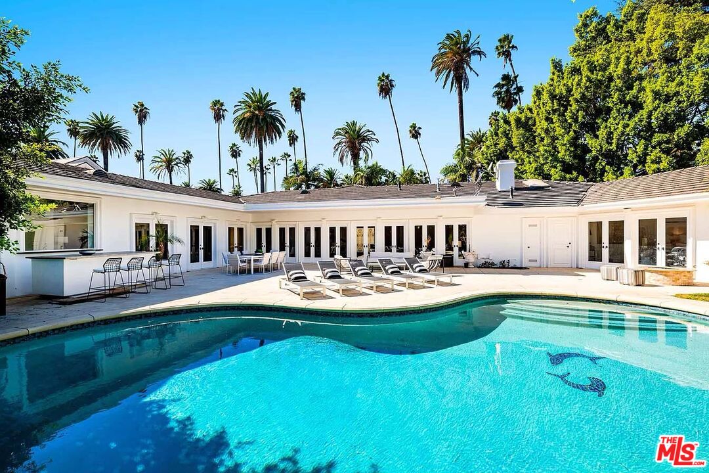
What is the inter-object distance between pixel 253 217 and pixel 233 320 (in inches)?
493

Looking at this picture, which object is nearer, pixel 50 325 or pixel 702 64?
pixel 50 325

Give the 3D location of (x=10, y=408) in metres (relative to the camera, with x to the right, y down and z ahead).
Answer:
(-4.53, 2.26, 4.41)

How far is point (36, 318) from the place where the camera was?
7.21 m

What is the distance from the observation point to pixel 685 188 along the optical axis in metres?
11.1

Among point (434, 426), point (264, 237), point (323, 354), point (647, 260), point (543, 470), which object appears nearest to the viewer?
point (543, 470)

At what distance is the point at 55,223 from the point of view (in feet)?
35.1

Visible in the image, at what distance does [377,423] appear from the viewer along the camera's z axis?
13.8 feet

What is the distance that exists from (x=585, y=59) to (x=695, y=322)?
24.1 m

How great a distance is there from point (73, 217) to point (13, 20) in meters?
7.14

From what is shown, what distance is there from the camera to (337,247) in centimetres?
1878

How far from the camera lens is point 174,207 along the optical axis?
14867mm

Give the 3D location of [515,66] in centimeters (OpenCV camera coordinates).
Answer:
(1636, -1737, 3406)

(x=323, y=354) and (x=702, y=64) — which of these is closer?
(x=323, y=354)

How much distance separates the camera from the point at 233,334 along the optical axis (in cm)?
732

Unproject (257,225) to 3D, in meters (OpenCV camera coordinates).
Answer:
(-5.85, -0.65, 20.06)

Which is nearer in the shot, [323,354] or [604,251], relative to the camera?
[323,354]

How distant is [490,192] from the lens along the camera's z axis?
57.9ft

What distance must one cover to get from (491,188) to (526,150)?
12.4 m

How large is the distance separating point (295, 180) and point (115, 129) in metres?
20.5

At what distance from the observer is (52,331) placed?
6758mm

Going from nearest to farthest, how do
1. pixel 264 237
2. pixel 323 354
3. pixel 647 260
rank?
pixel 323 354 → pixel 647 260 → pixel 264 237

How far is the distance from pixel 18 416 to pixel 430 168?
144 ft
